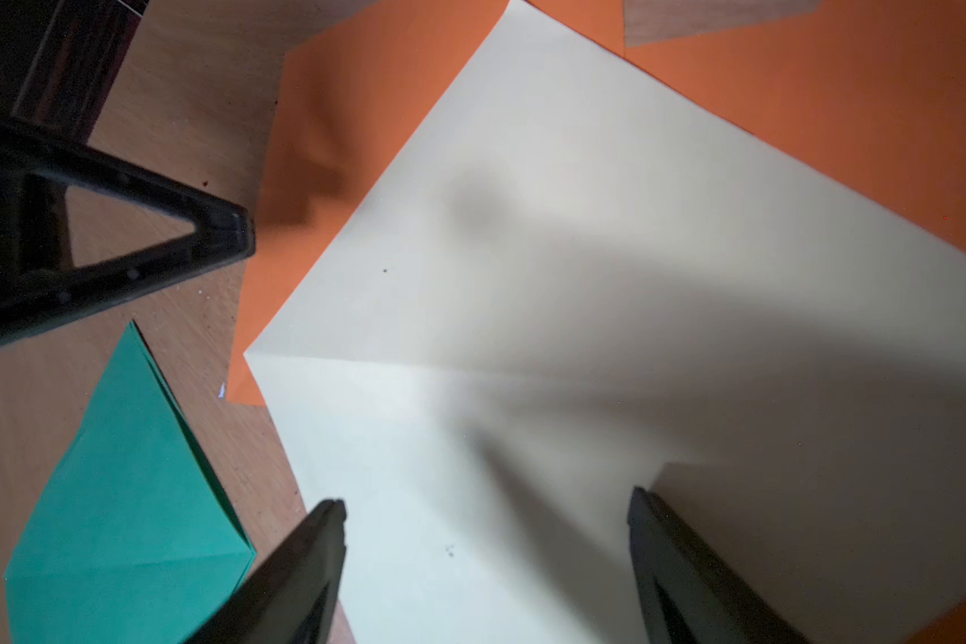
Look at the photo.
Euclidean distance to the green paper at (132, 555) from fingertips: 219 mm
